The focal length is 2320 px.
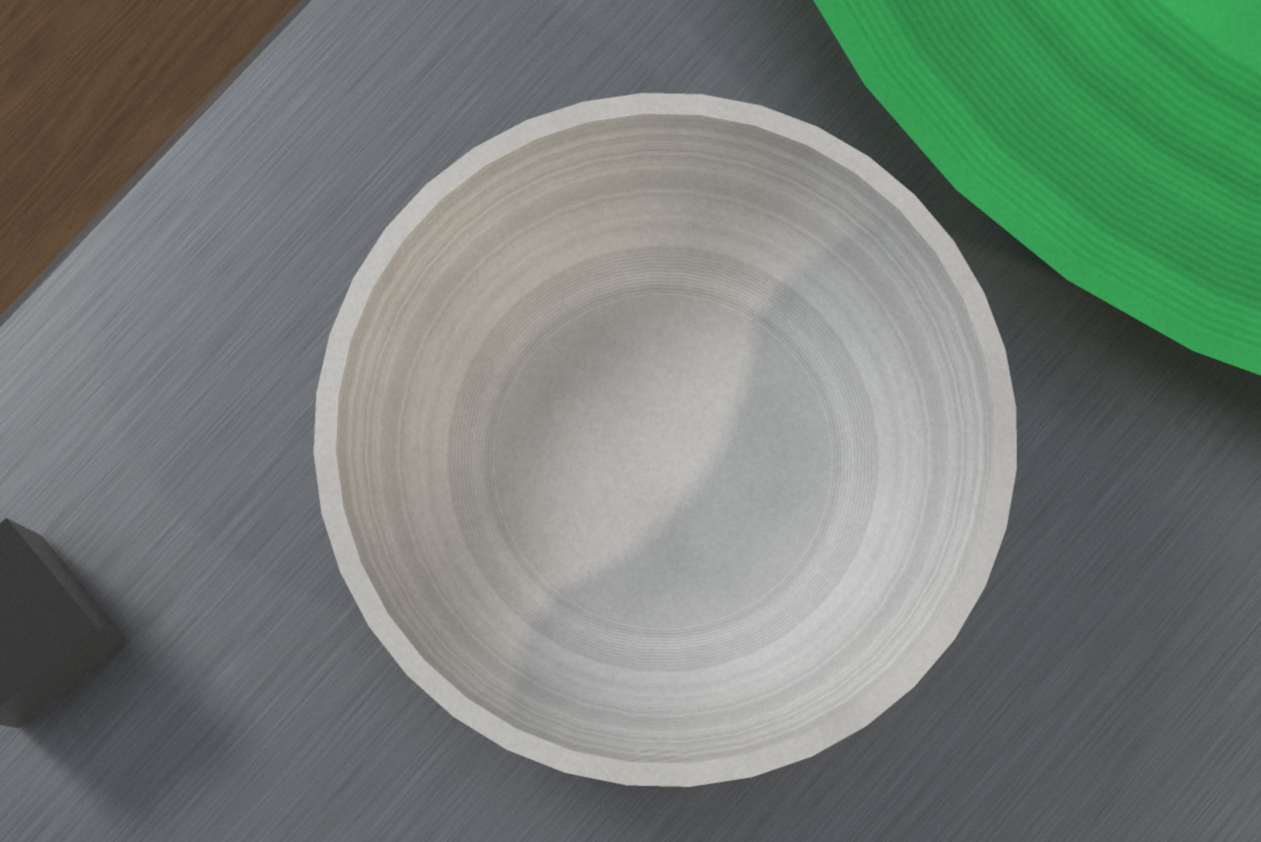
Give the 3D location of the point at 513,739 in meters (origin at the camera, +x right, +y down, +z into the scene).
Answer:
(-0.015, 0.042, 0.305)

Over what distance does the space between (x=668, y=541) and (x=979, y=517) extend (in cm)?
4.7

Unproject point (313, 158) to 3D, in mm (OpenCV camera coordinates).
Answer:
(-47, -39, 348)

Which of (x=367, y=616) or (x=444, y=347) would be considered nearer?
(x=367, y=616)

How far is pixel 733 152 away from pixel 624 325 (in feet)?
0.10

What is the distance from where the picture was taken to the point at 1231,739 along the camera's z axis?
1.093ft

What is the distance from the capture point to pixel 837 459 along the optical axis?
13.21 inches

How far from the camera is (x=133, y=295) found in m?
0.34

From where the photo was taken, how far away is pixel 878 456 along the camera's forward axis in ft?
1.09

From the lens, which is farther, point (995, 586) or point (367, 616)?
point (995, 586)

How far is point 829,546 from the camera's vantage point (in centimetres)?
33.2

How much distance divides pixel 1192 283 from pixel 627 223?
8.0 centimetres

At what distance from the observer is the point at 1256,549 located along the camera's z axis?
33.8cm

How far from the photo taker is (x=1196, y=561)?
338mm

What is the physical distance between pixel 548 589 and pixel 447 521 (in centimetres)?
1.7

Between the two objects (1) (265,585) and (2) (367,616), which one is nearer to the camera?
(2) (367,616)

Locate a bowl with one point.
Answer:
(665, 440)

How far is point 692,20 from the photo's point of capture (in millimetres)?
352
